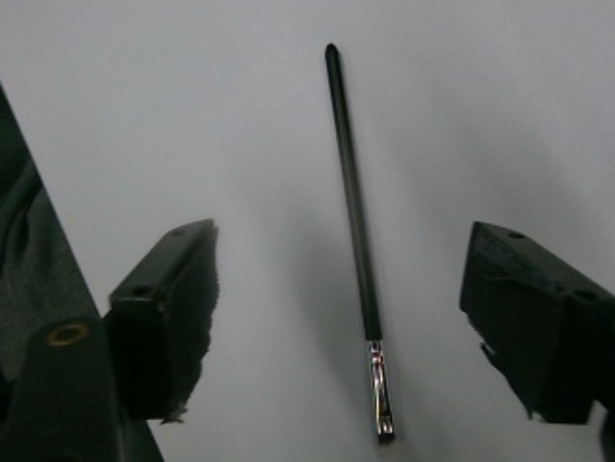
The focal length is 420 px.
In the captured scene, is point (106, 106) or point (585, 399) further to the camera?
point (106, 106)

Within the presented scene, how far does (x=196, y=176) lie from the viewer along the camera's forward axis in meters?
0.17

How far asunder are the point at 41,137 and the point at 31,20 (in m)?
0.06

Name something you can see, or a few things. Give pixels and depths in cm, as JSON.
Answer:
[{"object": "slim black stylus", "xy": [354, 220], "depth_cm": 15.4}]

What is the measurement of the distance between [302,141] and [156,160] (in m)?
0.06

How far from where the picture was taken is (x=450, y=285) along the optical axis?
148 millimetres

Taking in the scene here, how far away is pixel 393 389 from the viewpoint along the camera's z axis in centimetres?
14.5

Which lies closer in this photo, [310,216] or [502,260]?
[502,260]

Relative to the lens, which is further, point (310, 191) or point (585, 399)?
point (310, 191)

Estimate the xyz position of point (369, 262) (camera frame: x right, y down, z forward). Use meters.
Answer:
(0.022, 0.011, 0.151)

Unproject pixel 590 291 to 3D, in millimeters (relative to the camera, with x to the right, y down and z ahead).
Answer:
(47, 10, 69)

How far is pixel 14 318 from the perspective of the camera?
0.22 metres

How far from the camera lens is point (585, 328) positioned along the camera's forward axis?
0.07 metres

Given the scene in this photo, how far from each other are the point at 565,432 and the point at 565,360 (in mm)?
85

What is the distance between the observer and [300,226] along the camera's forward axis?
0.519ft

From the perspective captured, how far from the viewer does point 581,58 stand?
15.5 cm

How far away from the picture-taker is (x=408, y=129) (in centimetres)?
15.9
